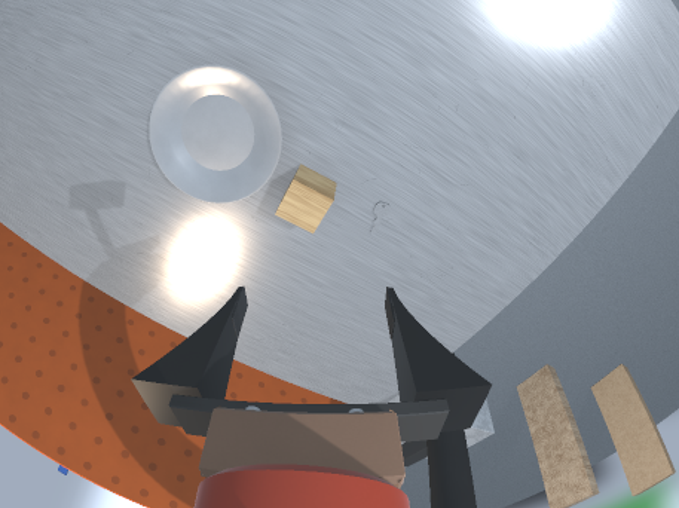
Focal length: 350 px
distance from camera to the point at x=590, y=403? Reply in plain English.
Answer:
Roughly 193.1 centimetres from the viewpoint.
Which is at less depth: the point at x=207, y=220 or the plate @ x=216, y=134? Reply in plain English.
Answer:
The plate @ x=216, y=134, by the look of it.
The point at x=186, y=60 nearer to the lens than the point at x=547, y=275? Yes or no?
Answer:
Yes
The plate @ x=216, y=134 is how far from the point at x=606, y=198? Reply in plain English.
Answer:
They're about 54.0 centimetres apart.
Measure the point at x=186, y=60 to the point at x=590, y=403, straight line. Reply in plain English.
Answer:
Around 291.5 centimetres, point to point.
